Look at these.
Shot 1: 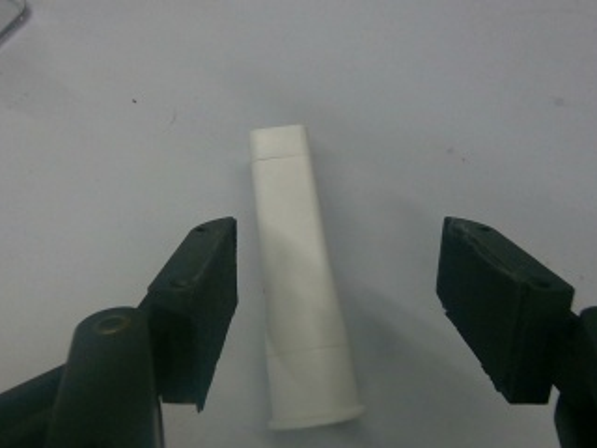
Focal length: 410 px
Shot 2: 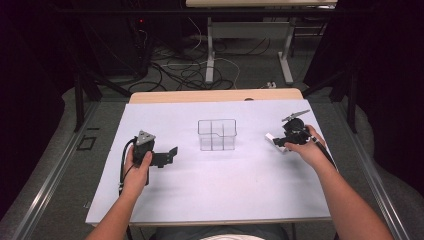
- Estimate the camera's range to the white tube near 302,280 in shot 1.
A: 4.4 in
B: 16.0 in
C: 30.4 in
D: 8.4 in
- A
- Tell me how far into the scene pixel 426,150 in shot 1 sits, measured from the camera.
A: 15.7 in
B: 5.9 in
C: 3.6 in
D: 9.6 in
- B
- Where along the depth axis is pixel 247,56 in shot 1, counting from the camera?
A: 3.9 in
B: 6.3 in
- B
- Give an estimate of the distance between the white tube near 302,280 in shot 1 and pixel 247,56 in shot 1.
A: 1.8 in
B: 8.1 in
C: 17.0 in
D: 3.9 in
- D
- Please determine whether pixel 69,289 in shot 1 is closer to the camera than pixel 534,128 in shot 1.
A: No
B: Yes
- B
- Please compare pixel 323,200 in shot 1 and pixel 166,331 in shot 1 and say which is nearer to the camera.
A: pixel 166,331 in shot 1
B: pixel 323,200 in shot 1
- A
